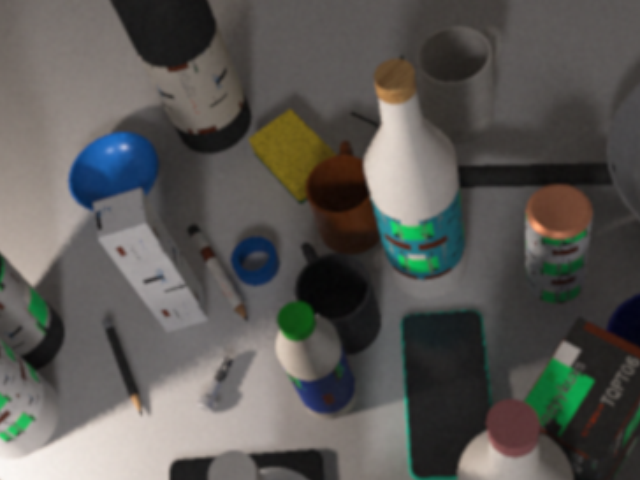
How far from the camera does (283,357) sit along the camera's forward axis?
2.705 ft

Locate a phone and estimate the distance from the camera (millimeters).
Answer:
(443, 389), 910 millimeters

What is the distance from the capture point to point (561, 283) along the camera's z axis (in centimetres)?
90.0

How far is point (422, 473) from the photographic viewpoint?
0.88m

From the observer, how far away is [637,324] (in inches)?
34.41

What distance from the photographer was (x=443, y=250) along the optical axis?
2.929 ft

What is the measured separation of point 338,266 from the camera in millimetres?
936
